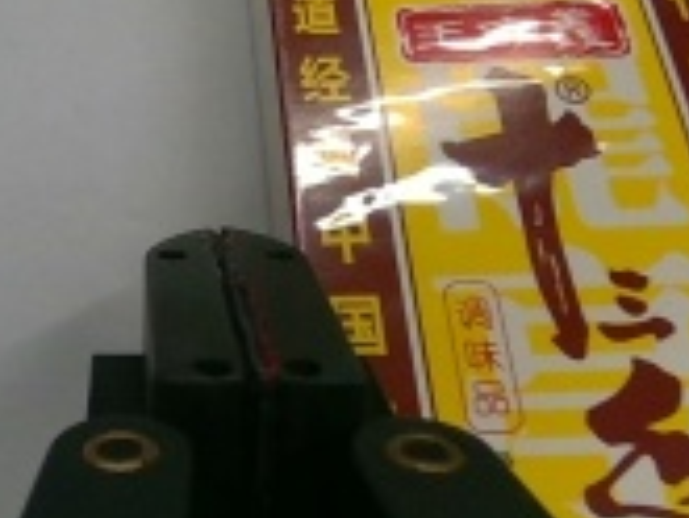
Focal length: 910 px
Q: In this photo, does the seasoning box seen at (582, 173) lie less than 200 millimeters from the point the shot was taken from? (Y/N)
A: Y
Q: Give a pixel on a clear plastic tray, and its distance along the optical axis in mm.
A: not in this picture
